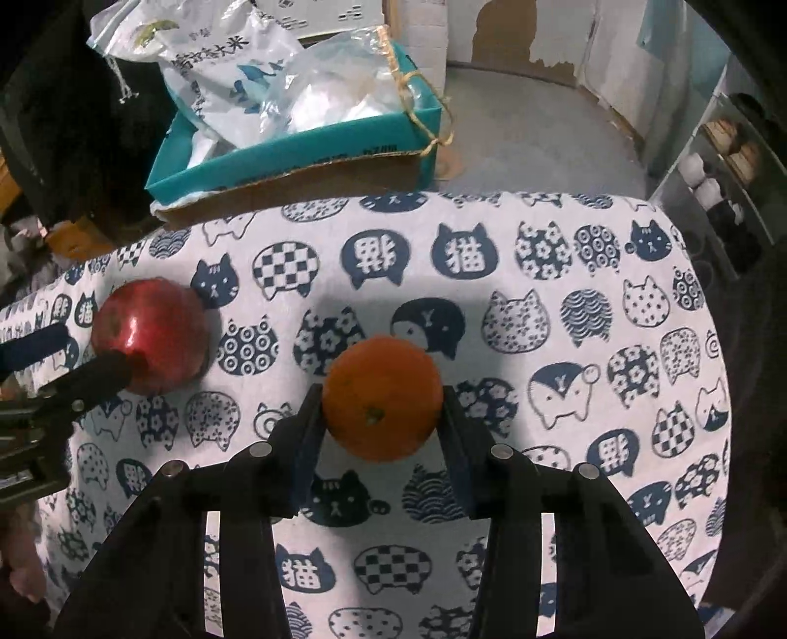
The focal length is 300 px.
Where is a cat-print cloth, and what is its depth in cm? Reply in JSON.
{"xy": [564, 318], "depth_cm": 15.4}
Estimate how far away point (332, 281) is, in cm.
16.6
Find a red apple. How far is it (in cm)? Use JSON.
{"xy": [151, 320], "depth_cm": 11.7}
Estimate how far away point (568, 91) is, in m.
0.944
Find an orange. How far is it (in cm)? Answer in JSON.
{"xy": [381, 389], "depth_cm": 9.1}
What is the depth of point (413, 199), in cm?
16.9
